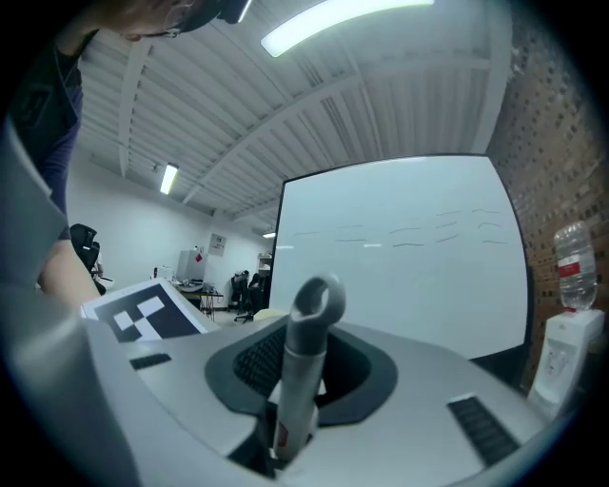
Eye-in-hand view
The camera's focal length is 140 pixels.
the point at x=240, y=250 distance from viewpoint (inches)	167.4
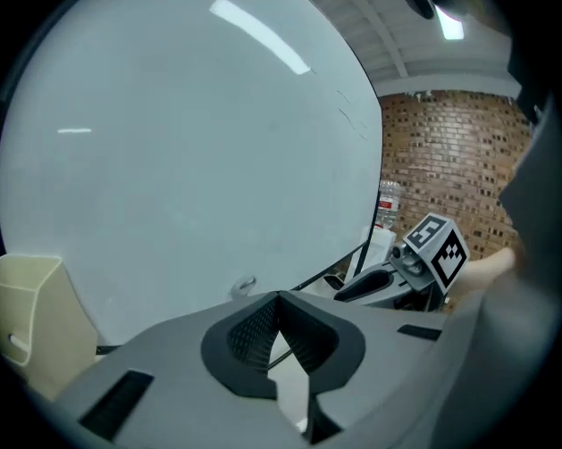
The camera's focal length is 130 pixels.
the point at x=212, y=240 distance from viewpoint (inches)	5.4
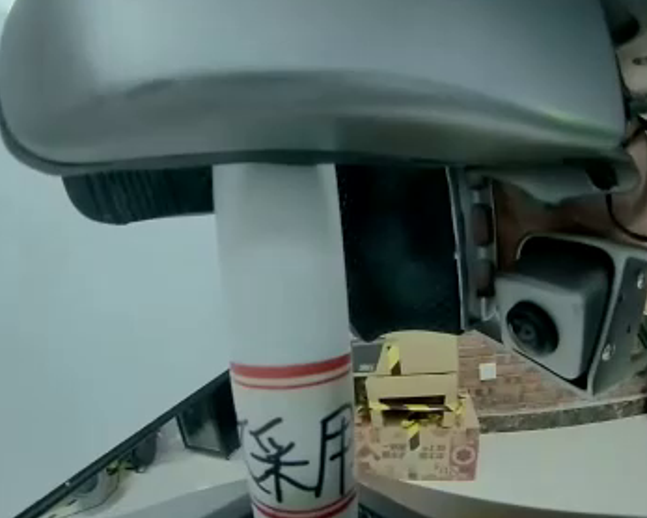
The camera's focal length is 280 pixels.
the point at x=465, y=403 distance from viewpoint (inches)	46.7
